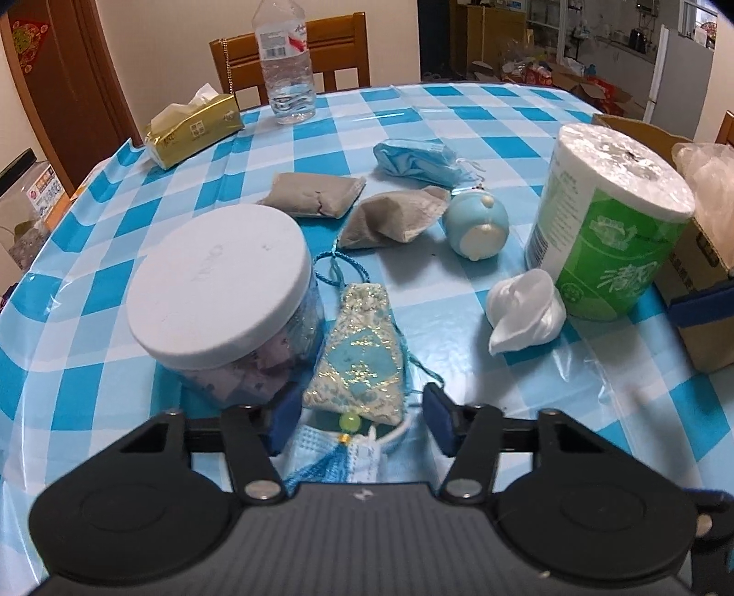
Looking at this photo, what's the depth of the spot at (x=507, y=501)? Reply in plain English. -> Close to 51 mm.
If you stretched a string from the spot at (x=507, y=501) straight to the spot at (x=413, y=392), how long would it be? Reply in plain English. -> Roughly 122 mm in a straight line.
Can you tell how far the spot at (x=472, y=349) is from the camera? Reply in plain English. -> Depth: 187 mm.
